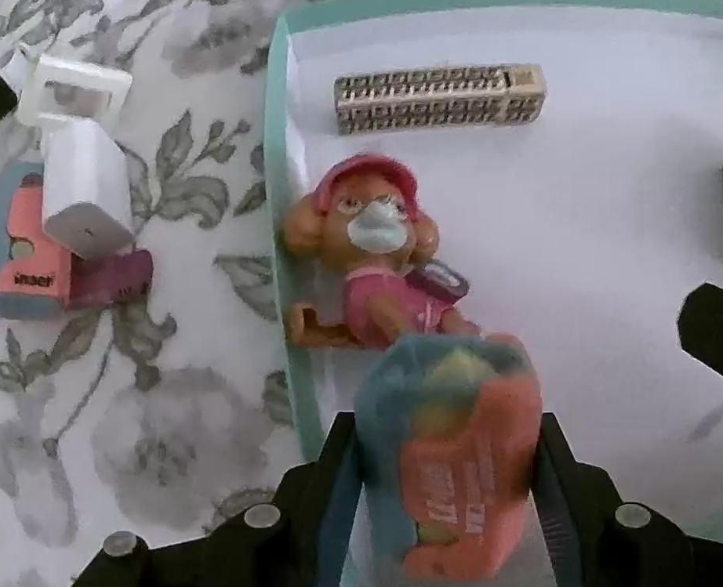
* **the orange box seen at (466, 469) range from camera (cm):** 9.5
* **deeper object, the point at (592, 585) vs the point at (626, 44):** point at (626, 44)
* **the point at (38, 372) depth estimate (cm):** 17.7
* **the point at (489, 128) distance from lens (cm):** 17.9
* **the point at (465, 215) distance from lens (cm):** 17.1
